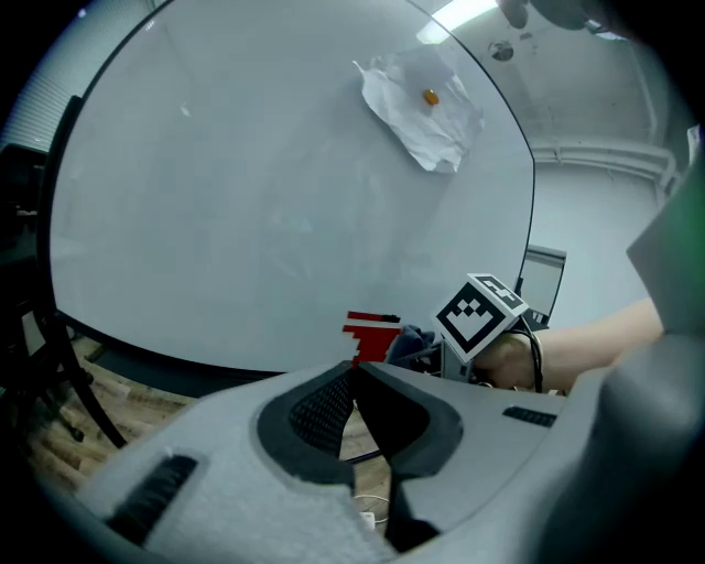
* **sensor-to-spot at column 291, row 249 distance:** 17.0 cm
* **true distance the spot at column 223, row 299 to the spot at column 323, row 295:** 11.4 cm
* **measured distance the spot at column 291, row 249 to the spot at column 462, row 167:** 32.3 cm
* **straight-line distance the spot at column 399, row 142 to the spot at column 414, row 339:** 27.2 cm
